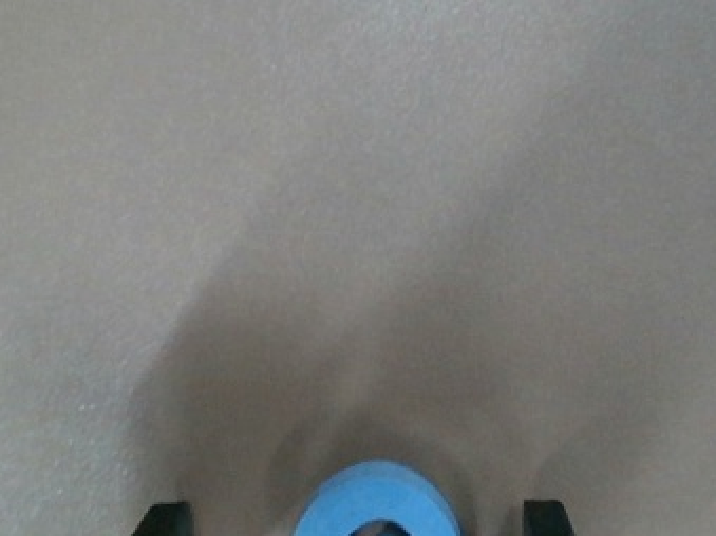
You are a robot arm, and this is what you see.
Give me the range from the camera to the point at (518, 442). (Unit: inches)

approximately 6.1 inches

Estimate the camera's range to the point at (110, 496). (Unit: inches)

approximately 6.4 inches

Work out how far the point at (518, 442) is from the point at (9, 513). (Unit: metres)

approximately 0.099 metres

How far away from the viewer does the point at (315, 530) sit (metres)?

approximately 0.151 metres

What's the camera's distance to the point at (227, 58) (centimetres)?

approximately 15.0 centimetres

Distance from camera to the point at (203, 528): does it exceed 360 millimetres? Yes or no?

no

